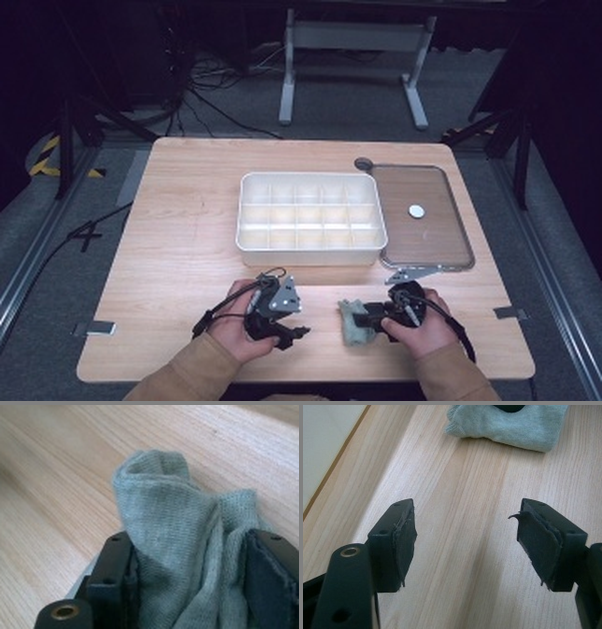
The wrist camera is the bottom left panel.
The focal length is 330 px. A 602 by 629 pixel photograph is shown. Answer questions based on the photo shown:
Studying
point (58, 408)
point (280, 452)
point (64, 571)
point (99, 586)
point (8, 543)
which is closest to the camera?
point (99, 586)

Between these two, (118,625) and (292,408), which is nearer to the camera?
(118,625)

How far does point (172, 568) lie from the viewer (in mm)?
85

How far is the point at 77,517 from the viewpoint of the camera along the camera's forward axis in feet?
0.502

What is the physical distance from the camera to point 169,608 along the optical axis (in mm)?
83

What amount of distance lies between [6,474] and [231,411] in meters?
0.126

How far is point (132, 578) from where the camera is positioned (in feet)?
0.248

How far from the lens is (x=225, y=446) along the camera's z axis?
0.443ft

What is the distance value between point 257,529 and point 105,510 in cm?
7.6

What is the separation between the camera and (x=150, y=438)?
0.502 feet

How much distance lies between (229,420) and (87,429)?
75 millimetres

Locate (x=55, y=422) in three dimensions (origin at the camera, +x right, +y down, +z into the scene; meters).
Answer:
(-0.052, -0.053, 0.186)

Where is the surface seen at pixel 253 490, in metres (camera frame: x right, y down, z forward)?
(0.037, -0.009, 0.114)

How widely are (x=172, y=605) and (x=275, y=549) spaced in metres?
0.030

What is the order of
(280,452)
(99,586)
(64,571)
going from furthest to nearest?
(64,571), (280,452), (99,586)

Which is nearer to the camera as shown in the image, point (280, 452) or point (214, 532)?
point (214, 532)

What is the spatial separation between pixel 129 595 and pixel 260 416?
98mm

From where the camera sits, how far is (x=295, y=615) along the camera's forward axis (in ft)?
0.205

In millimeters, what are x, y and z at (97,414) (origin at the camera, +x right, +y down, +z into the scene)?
(-27, -53, 174)

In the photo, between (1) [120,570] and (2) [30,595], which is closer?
(1) [120,570]

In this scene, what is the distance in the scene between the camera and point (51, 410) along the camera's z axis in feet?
0.630

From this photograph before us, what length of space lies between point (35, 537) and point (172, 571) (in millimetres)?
97

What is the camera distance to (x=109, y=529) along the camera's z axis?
0.142 m
